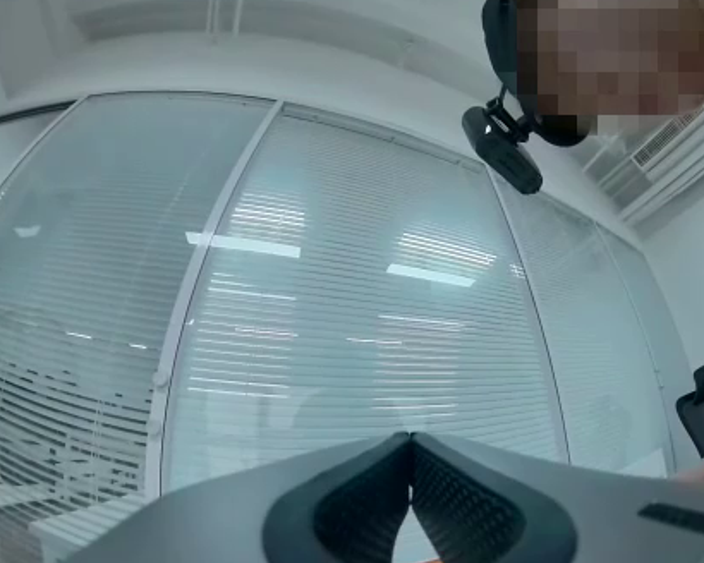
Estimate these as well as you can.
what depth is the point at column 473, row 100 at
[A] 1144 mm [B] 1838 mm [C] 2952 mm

B

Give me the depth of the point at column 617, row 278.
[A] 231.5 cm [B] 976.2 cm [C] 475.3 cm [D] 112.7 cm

D

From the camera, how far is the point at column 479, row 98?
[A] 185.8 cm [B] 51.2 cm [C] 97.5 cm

A

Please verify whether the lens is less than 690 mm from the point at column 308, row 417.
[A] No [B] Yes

B

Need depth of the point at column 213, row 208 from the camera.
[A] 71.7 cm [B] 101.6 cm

A

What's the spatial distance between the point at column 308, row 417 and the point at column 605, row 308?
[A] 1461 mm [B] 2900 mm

A

